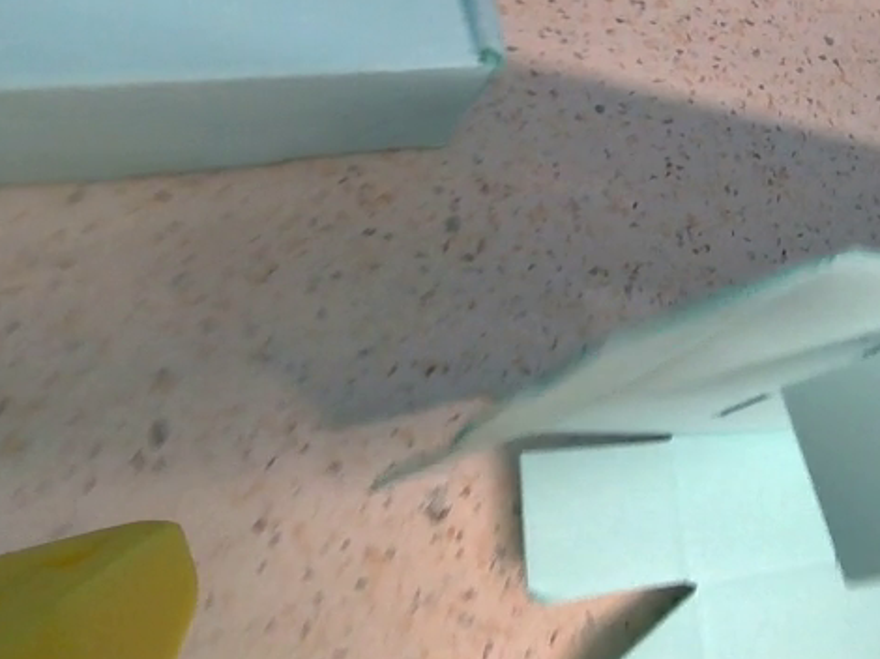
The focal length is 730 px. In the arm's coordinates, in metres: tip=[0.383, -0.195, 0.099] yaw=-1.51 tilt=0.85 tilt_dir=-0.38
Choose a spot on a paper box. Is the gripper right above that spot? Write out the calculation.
Paper box: pixel (156, 10)
Spot straight below the gripper: (386, 538)
Error right in the picture ≈ -0.059 m
Error up in the picture ≈ 0.096 m
Picture right, in the arm's axes = (cos(yaw), sin(yaw)) = (cos(-1.51), sin(-1.51)) = (0.061, -0.998)
Picture up, in the arm's axes = (-sin(yaw), cos(yaw)) = (0.998, 0.061)
Move = error right × picture right + error up × picture up = -0.059 × (0.061, -0.998) + 0.096 × (0.998, 0.061) = (0.092, 0.065) m
Goal = tip + move = (0.383, -0.195) + (0.092, 0.065) = (0.475, -0.130) m
Length of the move = √(0.092² + 0.065²) = 0.113 m
Lined up (within 0.02 m)? 0.113 ≥ 0.02, so no
